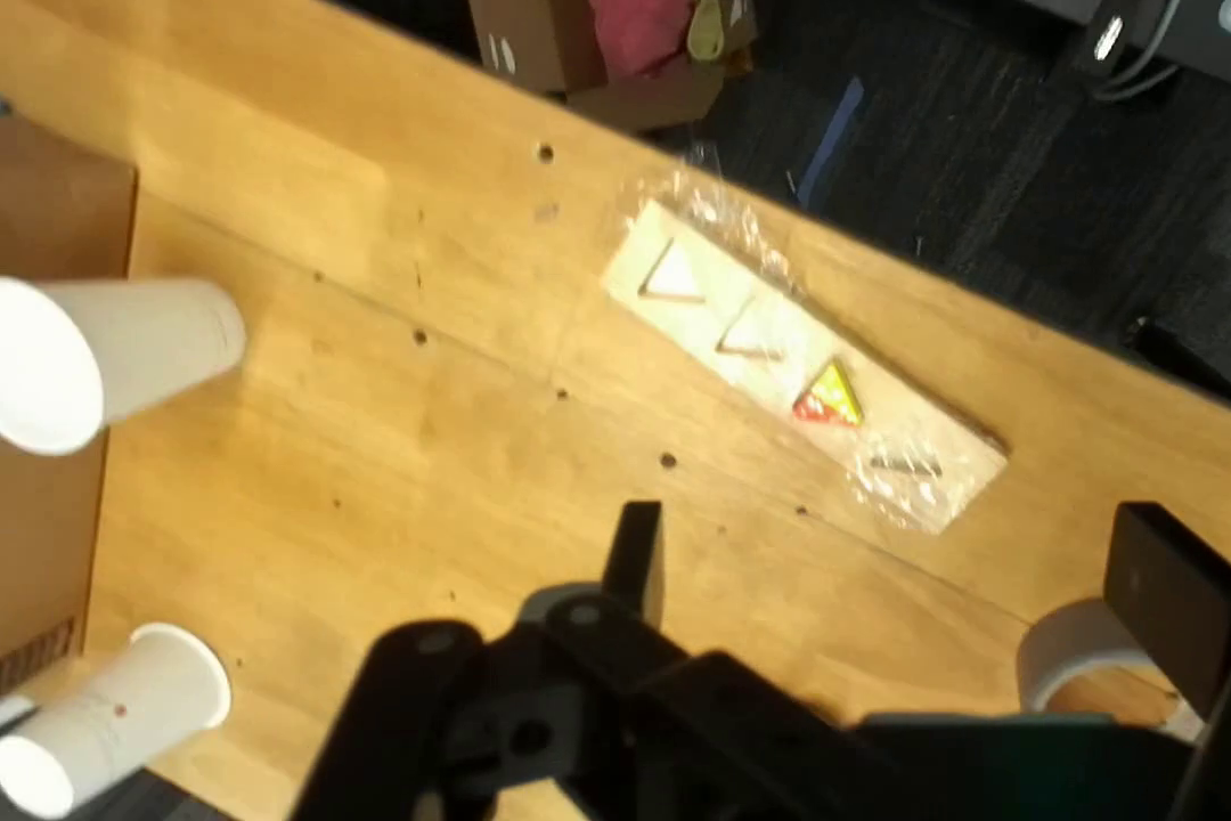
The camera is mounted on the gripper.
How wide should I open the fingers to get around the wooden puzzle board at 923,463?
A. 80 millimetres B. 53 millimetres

B

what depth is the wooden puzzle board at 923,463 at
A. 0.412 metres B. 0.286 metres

A

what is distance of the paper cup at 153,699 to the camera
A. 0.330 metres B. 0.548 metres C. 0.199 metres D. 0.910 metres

B

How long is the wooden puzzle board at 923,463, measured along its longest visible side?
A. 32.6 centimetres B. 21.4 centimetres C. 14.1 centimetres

B

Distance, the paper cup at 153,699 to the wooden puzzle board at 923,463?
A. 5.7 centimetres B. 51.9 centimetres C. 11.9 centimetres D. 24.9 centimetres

B

